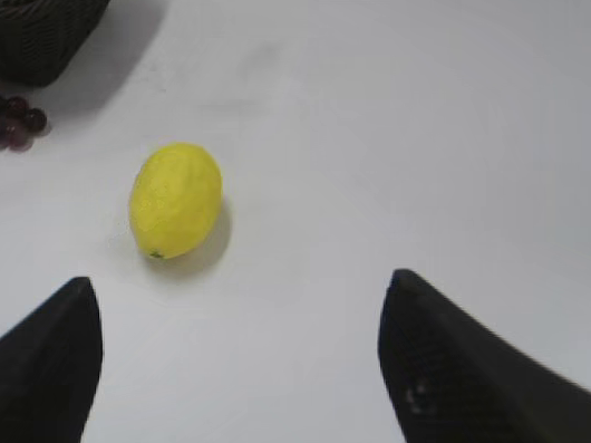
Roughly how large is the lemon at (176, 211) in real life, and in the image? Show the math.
Actual span ≈ 7.3 cm
Edge pixels: (176, 143), (176, 257)
Span in pixels = 257 − 143 = 114 px
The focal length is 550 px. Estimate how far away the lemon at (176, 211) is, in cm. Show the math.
Depth = focal length × actual span ÷ span in pixels = 550 × 7.3 ÷ 114 = 35.2 cm
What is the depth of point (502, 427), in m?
0.070
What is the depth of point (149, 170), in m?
0.341
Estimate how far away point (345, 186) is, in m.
0.410
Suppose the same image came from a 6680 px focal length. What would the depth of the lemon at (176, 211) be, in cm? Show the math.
Depth = focal length × actual span ÷ span in pixels = 6680 × 7.3 ÷ 114 = 427.8 cm
